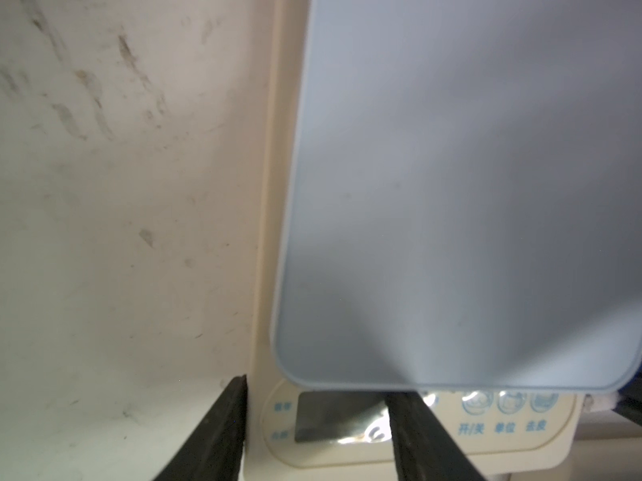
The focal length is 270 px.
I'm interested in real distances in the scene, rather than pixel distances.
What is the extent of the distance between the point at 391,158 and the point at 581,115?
0.180 ft

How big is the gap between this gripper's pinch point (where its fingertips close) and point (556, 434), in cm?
8.7

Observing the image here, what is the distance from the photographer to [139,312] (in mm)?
90

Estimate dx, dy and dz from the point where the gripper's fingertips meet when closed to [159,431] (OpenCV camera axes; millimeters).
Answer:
(-59, 16, 3)

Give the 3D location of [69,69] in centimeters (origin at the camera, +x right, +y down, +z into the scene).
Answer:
(-7.0, -4.5, 7.5)

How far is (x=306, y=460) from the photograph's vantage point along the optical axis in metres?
0.09

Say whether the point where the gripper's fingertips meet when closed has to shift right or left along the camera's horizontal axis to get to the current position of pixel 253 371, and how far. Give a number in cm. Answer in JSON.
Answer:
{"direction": "left", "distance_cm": 2.0}

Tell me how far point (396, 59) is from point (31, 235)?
0.371ft

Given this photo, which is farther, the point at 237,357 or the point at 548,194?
the point at 237,357

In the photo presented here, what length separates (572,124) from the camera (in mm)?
73

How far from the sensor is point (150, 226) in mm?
85

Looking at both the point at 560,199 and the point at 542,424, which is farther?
the point at 542,424

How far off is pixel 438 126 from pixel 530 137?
0.03 meters

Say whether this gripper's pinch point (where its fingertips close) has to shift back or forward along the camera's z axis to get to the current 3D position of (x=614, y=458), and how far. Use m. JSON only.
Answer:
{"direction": "forward", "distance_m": 0.031}

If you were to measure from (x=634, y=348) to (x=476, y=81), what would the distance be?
9.6 centimetres

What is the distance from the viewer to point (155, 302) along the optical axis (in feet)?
0.29

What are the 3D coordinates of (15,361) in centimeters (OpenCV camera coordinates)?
(-9.7, 3.6, 8.6)

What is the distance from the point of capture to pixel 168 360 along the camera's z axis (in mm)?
94

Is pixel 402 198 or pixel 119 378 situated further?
pixel 119 378

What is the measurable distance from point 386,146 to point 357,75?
0.02 m

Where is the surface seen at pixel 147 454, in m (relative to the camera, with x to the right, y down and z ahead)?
(-0.063, 0.073, 0.099)

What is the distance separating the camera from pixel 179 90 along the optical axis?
0.08 m

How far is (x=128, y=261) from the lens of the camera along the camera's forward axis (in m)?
0.09

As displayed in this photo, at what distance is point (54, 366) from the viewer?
0.09 metres

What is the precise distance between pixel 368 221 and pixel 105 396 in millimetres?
105
